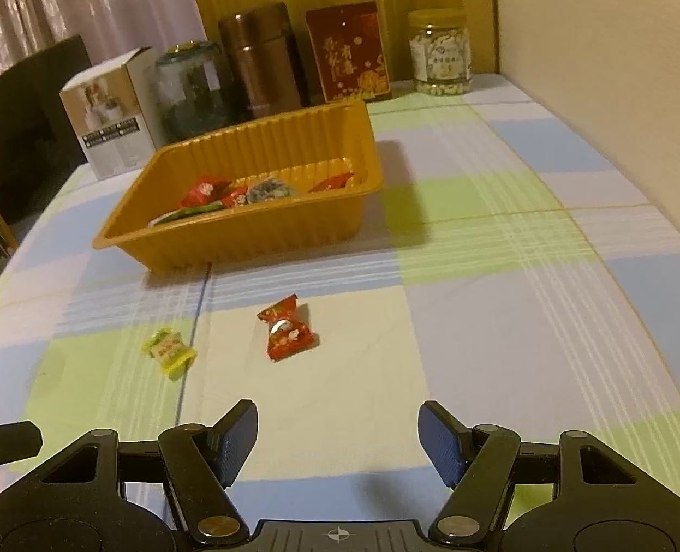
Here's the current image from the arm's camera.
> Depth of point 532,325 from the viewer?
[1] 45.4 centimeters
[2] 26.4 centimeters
[2] 26.4 centimeters
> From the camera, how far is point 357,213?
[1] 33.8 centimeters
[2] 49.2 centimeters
[1] 33.8 centimeters
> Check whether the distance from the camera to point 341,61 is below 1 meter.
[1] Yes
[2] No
[1] Yes
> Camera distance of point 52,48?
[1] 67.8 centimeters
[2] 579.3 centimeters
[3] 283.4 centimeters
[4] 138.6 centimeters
[1] 67.8 centimeters
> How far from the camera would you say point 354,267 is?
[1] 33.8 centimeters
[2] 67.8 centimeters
[1] 33.8 centimeters
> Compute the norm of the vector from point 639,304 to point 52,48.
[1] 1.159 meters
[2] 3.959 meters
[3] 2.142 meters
[1] 1.159 meters
